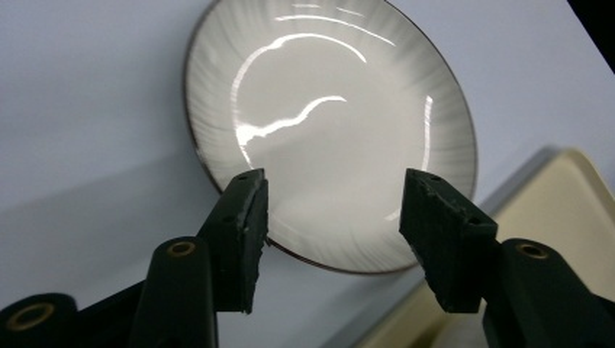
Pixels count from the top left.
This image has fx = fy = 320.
Q1. Let me know whether the point at (411, 213) is farther from the camera than 0.047 m.
A1. Yep.

Q2. What's the length of the vector from the point at (411, 213) to the point at (488, 210)?
A2. 0.178 m.

Q3. What's the z-distance of the point at (170, 280) from the camera?
A3. 0.058 m.

Q4. The point at (367, 216) further away than the point at (488, 210)?
A4. Nope.

Q5. In terms of distance to the camera, which is greater: the point at (263, 21) or the point at (562, 18)?
A5. The point at (562, 18).

Q6. Estimate how far from the lens the point at (325, 190) is.
A6. 0.181 m.

Q7. distance the point at (325, 190) and the point at (562, 18)
A7. 0.435 m.

